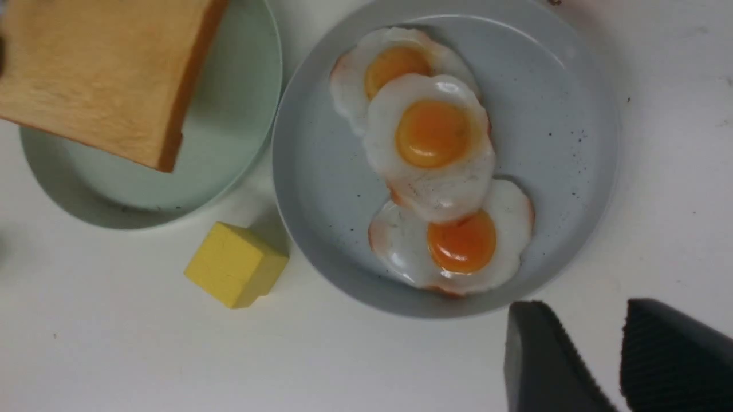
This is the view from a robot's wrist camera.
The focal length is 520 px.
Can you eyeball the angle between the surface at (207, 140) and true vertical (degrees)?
89 degrees

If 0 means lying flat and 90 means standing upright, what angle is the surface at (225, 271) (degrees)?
1 degree

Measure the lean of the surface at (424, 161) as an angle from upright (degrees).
67 degrees

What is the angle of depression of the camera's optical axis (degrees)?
73 degrees

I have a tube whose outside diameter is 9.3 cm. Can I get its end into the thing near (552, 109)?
yes

